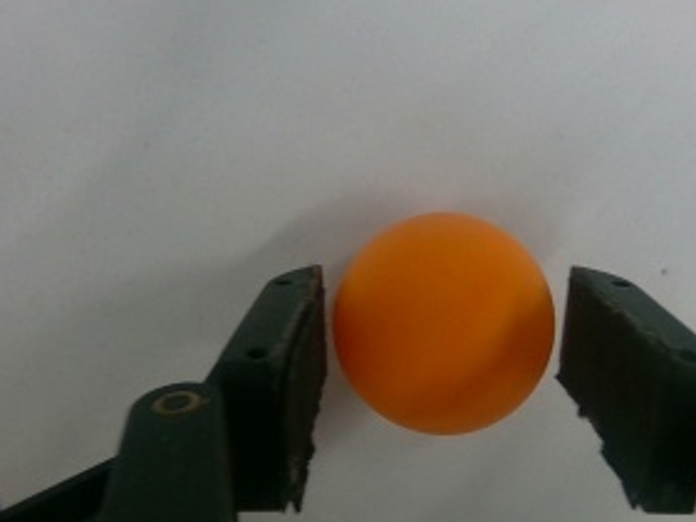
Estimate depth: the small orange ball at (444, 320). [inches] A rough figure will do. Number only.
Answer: 3
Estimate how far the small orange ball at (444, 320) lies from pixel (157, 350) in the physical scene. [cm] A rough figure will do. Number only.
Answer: 8
